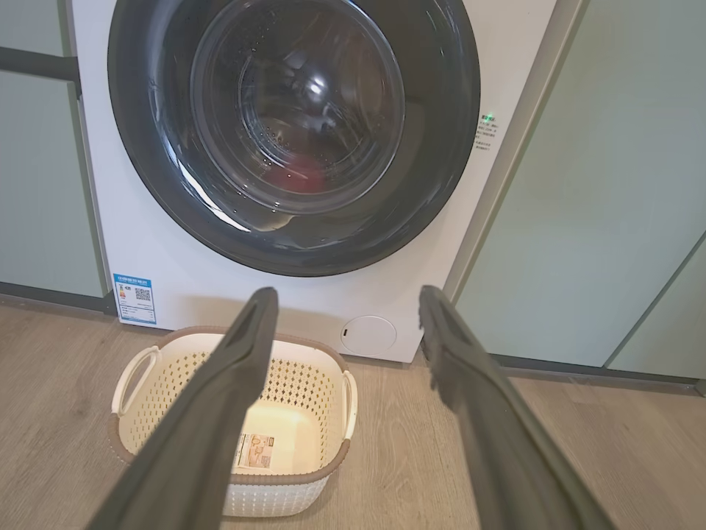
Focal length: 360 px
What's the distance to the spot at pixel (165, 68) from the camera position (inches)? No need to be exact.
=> 19
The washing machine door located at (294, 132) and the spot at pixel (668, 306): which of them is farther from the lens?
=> spot at pixel (668, 306)
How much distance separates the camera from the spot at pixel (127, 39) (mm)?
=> 438
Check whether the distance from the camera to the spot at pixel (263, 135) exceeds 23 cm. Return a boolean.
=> true
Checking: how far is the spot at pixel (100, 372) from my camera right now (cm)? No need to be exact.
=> 67
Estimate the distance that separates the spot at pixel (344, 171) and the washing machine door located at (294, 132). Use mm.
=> 95
